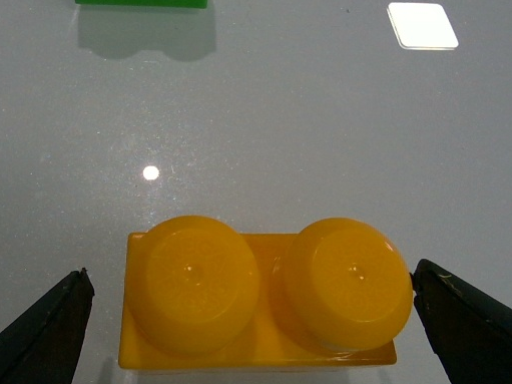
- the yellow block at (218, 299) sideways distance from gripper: left: 0.6 cm
